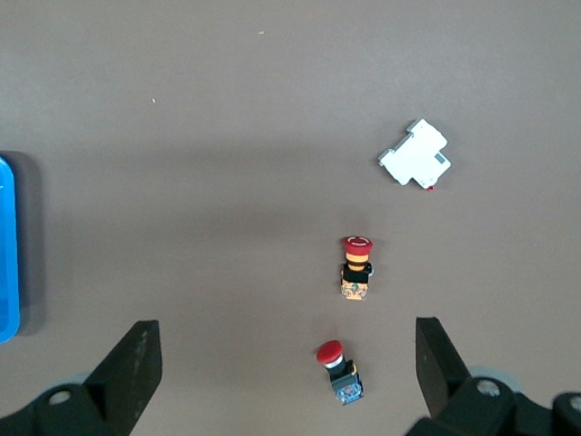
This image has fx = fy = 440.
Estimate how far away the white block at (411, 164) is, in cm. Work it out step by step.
Actual span ≈ 8.0 cm
Edge pixels: (395, 181), (442, 134)
Apparent span = sqrt((442 - 395)^2 + (181 - 134)^2) = 66 px
Distance = focal length * actual span / apparent span = 440 * 8.0 / 66 = 53.3 cm
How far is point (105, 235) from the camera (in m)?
0.596
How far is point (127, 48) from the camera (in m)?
0.563
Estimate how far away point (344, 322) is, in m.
0.597
